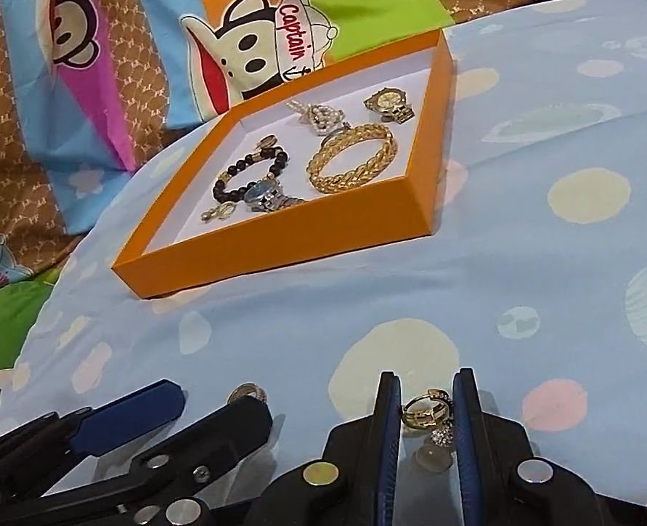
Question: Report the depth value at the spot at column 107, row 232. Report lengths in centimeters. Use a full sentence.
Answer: Along the camera's viewing axis, the spot at column 107, row 232 is 44.9 cm out.

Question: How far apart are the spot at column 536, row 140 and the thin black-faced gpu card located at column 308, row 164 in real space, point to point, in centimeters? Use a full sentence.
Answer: I don't see any thin black-faced gpu card in this image.

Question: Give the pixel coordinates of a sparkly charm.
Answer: column 425, row 415

